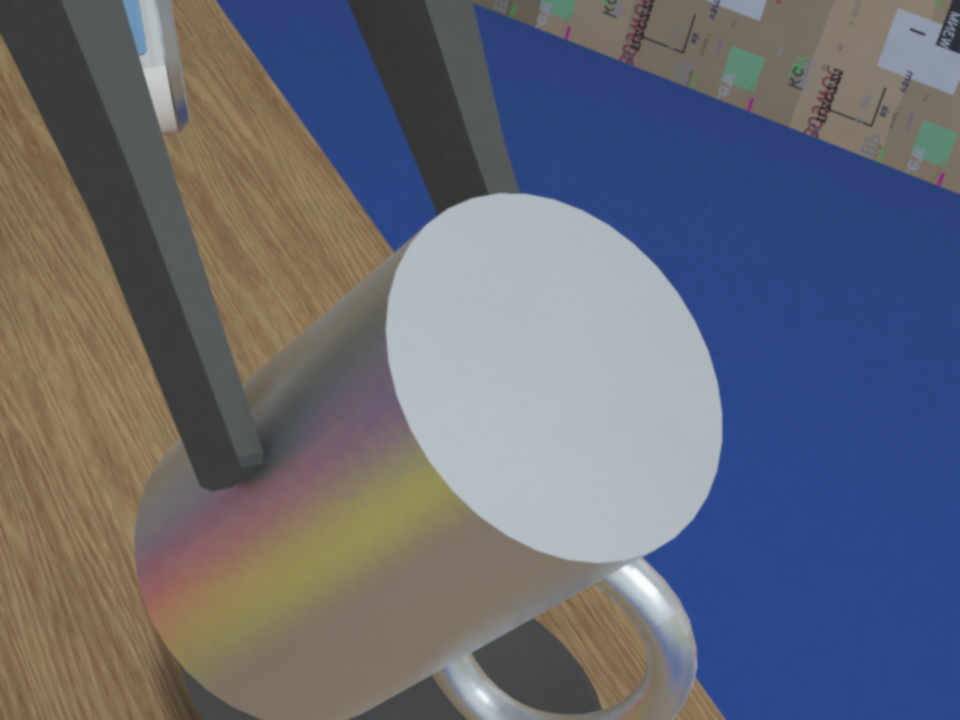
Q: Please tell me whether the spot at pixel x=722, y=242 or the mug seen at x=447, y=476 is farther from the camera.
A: the spot at pixel x=722, y=242
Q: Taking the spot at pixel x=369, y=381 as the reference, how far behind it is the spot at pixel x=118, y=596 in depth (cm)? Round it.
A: 55 cm
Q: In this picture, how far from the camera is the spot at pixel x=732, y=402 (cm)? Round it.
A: 289 cm
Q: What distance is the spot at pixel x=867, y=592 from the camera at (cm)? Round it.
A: 258 cm
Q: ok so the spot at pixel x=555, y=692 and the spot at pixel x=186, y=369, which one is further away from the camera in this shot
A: the spot at pixel x=555, y=692
